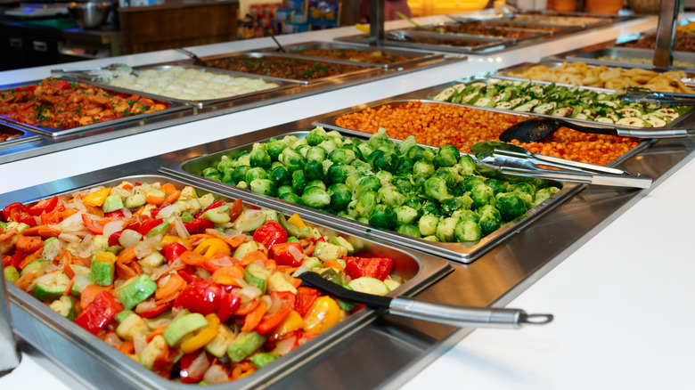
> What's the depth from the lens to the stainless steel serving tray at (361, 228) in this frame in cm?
111.2 cm
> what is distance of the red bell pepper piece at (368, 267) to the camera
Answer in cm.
104.5 cm
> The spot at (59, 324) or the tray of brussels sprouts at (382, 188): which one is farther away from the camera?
the tray of brussels sprouts at (382, 188)
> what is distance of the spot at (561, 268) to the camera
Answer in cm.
105.2 cm
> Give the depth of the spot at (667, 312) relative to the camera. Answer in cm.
97.4 cm
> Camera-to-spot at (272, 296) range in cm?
93.0 cm
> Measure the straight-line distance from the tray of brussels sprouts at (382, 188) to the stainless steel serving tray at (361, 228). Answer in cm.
9.3 cm
